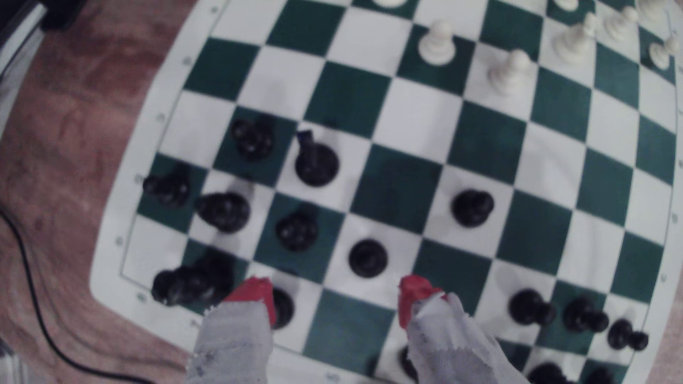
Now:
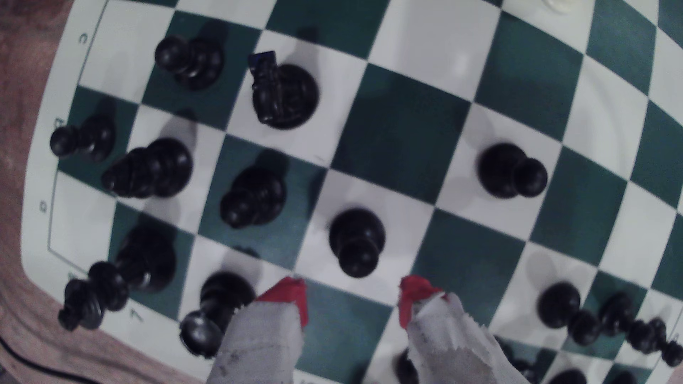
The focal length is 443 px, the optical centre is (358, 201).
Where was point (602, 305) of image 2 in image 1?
[565, 308]
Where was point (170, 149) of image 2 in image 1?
[235, 199]
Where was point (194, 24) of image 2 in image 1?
[251, 116]
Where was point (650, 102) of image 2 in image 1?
[588, 147]
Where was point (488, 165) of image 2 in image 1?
[459, 206]
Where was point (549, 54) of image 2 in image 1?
[499, 123]
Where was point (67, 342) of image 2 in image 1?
[125, 353]
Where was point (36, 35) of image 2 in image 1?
[112, 107]
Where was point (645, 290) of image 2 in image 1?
[604, 295]
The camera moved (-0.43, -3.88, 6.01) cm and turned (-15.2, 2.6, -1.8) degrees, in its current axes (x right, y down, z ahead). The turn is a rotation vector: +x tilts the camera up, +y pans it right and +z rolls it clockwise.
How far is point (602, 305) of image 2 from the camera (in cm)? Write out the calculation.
Same point in image 1: (565, 308)
Lens distortion: too large to triangulate
Estimated depth ~ 15.0 cm
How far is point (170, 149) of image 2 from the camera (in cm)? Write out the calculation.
Same point in image 1: (235, 199)
Lens distortion: too large to triangulate
Estimated depth ~ 13.3 cm
